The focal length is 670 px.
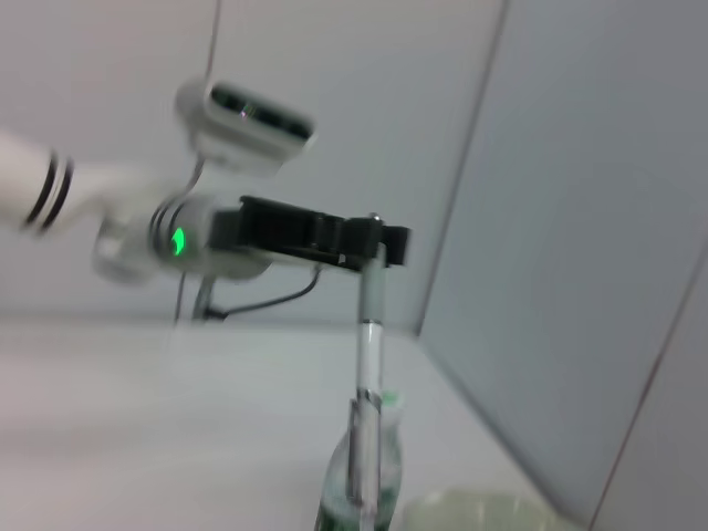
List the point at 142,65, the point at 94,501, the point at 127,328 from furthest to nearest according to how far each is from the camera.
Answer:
the point at 127,328
the point at 142,65
the point at 94,501

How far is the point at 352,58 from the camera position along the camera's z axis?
2.758 ft

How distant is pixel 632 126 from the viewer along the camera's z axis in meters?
0.665

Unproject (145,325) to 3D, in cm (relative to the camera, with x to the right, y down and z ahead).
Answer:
(-29.1, 7.9, 90.9)

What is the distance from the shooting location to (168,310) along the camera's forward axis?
901mm

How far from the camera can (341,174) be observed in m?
0.890

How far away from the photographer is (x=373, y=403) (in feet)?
1.607

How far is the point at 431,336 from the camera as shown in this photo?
97.5 cm

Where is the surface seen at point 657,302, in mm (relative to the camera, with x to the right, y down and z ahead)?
(272, 32, 620)

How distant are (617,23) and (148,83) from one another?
1.693ft

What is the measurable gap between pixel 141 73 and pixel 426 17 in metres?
0.354

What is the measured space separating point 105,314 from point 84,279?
0.188 feet

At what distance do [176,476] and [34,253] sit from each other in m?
0.334

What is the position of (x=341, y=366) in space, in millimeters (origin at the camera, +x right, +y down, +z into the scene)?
(-28, 139, 931)

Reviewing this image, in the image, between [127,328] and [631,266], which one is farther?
[127,328]

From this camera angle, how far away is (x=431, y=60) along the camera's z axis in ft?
2.856

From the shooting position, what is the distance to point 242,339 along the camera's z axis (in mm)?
945

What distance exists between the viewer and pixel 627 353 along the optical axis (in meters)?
0.647

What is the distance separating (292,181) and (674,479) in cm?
54.8

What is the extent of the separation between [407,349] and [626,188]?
1.497 ft

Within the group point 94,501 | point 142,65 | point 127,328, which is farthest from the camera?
point 127,328

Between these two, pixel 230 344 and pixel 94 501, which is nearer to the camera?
pixel 94 501

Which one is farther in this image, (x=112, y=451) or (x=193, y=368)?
(x=193, y=368)
